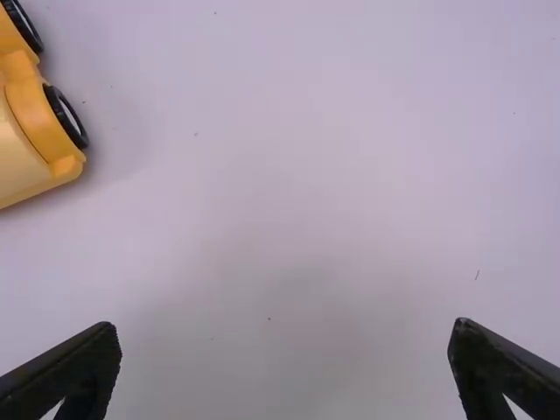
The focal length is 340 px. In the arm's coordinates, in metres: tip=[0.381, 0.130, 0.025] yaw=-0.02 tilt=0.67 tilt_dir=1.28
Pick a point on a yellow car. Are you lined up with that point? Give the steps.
Yellow car: pixel (44, 136)
Where the gripper would land if it went straight down: (255, 316)
Offset right in the image ≈ -0.083 m
Offset up in the image ≈ 0.070 m
Image right, in the arm's axes = (cos(yaw), sin(yaw)) = (cos(-0.02), sin(-0.02)) = (1.000, -0.020)
Image up, in the arm's axes = (-sin(yaw), cos(yaw)) = (0.020, 1.000)
Move = offset right × image right + offset up × image up = -0.083 × (1.000, -0.020) + 0.070 × (0.020, 1.000) = (-0.082, 0.072) m
New position = tip + move = (0.381, 0.130) + (-0.082, 0.072) = (0.299, 0.202) m
Distance to move = √((-0.082)² + 0.072²) = 0.109 m
Lined up (within 0.02 m)? 0.109 ≥ 0.02, so no
